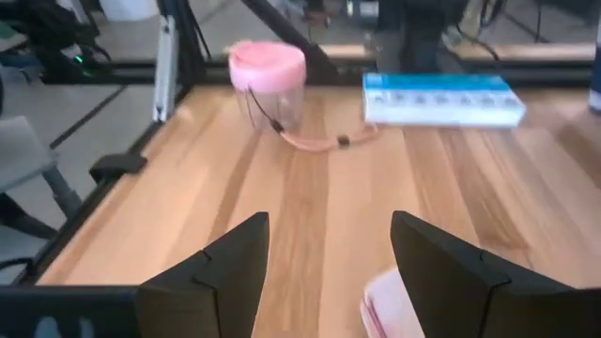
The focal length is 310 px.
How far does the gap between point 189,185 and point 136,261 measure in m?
0.095

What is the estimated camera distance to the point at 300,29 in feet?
1.504

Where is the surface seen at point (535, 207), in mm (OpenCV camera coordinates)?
(218, 35, 284)

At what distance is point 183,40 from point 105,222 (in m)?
0.307

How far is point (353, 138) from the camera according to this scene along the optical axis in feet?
1.236

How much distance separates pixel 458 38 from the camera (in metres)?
0.442

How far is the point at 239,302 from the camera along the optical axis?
7.2 cm

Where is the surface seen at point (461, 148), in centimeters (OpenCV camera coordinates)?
(18.4, -2.6, 35.4)

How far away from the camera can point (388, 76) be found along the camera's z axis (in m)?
0.433

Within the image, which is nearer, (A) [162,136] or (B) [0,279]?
(B) [0,279]

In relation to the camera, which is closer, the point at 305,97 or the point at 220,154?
the point at 220,154

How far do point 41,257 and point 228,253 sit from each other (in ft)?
0.978

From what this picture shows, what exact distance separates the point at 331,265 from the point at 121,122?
376 mm

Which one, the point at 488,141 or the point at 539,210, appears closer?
the point at 539,210

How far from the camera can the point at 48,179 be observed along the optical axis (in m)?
0.345

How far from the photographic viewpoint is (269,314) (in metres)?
0.224

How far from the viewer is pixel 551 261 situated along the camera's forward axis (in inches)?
9.56

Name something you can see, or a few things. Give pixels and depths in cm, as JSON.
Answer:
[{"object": "pink tub", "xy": [268, 80], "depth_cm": 34.2}, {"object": "light-blue box", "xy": [441, 99], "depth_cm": 37.9}]
